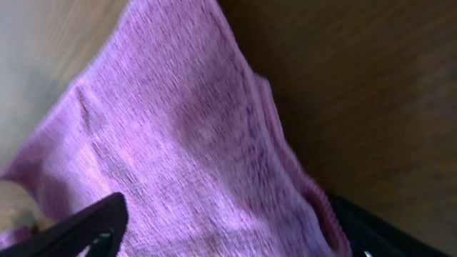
TCP delta to the purple cloth located at (159, 131) (cm; positive means right and up and forward): (-3.8, +1.4, +4.7)
